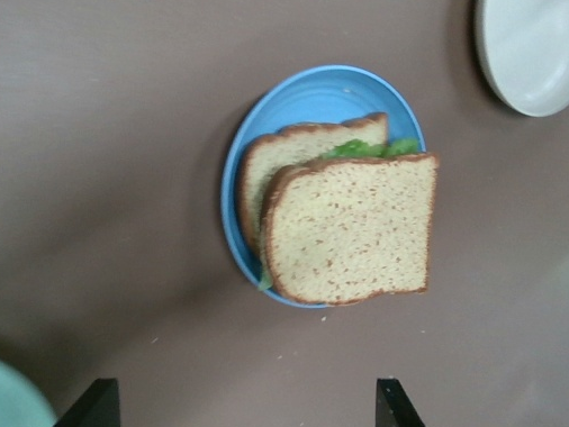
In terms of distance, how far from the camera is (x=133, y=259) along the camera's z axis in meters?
0.314

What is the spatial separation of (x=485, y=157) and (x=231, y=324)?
1.069 feet

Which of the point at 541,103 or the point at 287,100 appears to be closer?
the point at 287,100

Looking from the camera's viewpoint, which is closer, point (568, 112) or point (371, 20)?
point (371, 20)

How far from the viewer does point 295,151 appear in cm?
34.1

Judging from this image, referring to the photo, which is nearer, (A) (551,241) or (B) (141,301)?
(B) (141,301)

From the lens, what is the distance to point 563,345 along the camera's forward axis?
64.3 cm

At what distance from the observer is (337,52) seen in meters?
0.365

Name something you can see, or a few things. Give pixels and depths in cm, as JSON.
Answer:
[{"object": "plate", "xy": [301, 99], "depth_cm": 34.8}]

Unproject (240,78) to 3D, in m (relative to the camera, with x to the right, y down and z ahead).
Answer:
(-0.033, -0.102, 0.329)

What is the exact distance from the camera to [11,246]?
27.5 centimetres

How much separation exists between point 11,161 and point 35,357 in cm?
13.5

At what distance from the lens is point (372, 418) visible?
47.2 centimetres

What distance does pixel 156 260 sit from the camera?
1.062ft

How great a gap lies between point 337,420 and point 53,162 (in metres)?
0.364

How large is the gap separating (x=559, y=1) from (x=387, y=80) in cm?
24.2

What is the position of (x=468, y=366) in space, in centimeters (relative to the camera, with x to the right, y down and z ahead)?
(22.8, 19.1, 53.9)

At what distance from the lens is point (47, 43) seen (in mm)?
265
